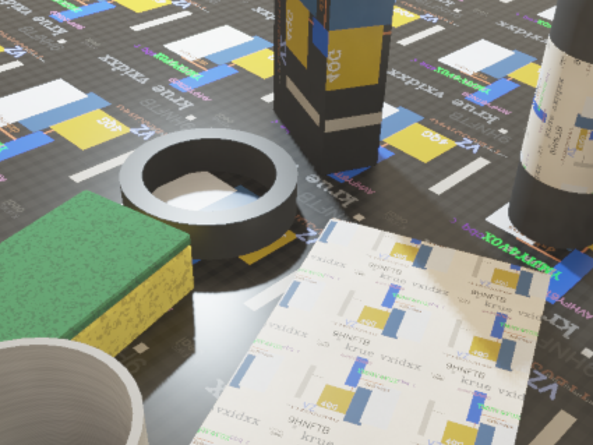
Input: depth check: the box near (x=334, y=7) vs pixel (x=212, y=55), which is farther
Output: Pixel (x=212, y=55)
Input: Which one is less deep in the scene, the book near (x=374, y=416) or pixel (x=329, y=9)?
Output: The book near (x=374, y=416)
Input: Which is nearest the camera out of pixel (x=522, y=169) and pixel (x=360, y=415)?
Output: Pixel (x=360, y=415)
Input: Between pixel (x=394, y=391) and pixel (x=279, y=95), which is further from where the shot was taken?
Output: Pixel (x=279, y=95)
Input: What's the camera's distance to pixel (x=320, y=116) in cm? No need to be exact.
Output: 49 centimeters
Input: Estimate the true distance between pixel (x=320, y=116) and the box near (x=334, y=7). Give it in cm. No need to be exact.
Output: 7 centimeters
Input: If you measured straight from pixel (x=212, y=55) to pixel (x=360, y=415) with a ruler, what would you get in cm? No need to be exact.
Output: 40 centimeters
